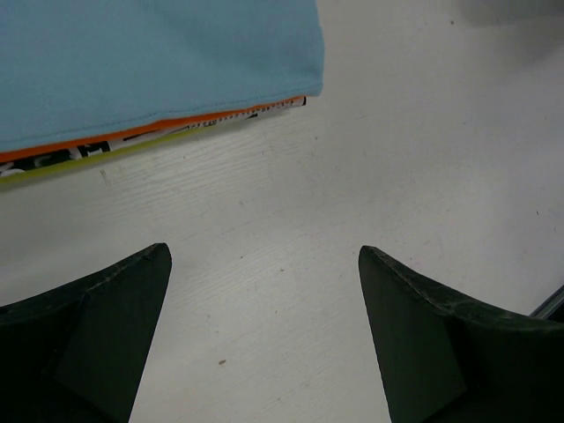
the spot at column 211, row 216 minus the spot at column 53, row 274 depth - 5.7 centimeters
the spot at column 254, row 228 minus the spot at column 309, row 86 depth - 7.6 centimeters
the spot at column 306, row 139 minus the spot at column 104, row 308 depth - 27.5 centimeters
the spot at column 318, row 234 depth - 38.0 centimeters
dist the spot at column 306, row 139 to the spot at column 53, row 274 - 26.4 centimeters
